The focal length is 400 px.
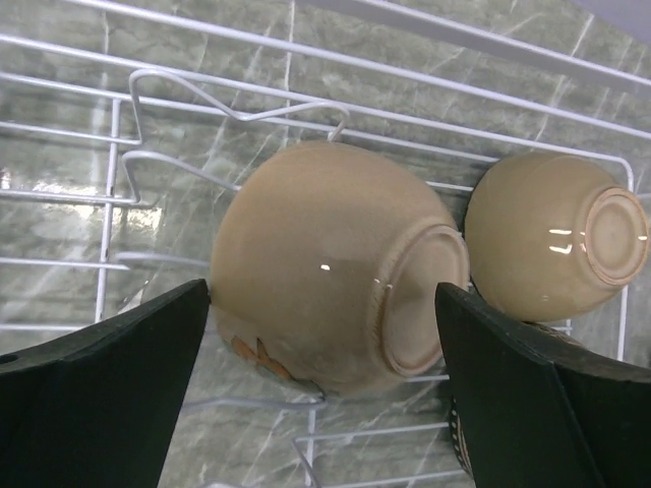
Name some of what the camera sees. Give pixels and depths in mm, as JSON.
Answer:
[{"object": "tan bowl", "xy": [326, 269], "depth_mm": 133}, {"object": "dish rack", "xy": [185, 105], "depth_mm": 219}]

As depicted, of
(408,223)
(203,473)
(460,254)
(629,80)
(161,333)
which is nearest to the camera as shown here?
(161,333)

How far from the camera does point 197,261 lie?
0.223 m

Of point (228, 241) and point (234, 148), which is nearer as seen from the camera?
point (228, 241)

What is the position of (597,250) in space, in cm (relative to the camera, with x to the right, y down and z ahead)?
(14.3, 0.5, 21.4)

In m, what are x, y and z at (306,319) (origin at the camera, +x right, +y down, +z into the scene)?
(-0.009, 0.026, 0.135)

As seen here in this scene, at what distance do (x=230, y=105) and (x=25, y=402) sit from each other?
0.633ft

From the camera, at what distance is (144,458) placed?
0.103m

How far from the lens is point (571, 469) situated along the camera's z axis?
6.7 cm

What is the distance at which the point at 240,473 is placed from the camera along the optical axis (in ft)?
0.762

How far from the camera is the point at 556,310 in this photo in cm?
23.4

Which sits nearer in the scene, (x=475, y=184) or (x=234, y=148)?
(x=234, y=148)

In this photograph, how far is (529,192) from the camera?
226 millimetres

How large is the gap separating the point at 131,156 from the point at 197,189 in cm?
3.7

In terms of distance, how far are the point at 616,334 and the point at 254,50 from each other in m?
0.354

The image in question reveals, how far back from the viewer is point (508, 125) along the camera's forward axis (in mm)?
289

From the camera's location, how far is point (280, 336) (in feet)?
0.454

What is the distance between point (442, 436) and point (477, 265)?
125mm
